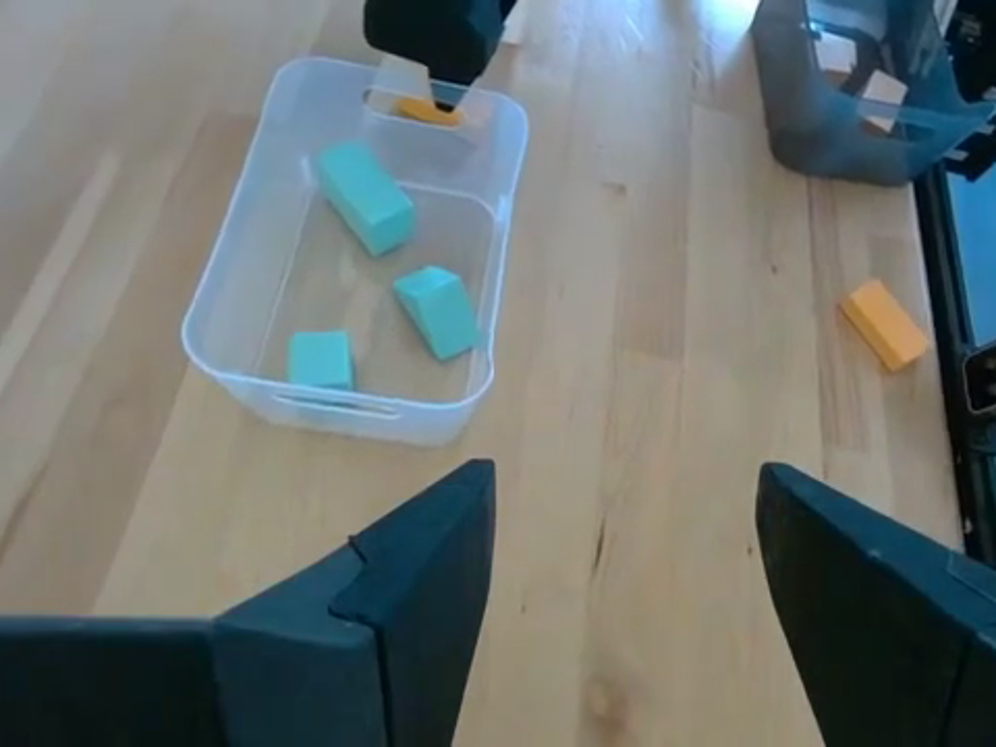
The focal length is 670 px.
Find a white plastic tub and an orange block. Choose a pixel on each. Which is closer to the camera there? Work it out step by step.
White plastic tub: at (291, 281), depth ≈ 40.2 cm
Orange block: at (880, 320), depth ≈ 46.6 cm
Depths: 40.2 < 46.6
Closer to the camera: white plastic tub
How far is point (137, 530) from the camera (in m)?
0.329
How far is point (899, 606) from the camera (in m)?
0.068
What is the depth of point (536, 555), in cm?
36.5
